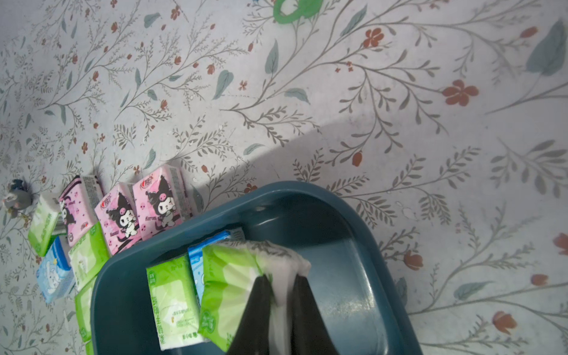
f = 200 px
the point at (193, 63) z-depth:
24 cm
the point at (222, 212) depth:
13 cm
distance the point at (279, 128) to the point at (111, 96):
27 cm
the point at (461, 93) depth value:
14 cm
